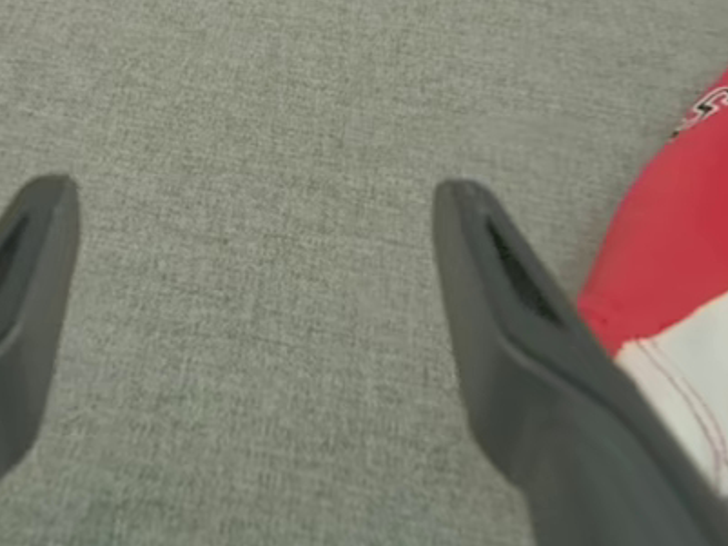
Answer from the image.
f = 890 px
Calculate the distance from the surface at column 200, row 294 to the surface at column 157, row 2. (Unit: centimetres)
9.2
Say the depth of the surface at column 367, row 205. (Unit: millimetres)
193
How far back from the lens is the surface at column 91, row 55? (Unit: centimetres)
20.5
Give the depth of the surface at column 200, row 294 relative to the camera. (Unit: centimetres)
17.2
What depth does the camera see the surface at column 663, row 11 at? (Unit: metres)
0.260
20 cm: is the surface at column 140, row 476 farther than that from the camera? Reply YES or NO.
NO
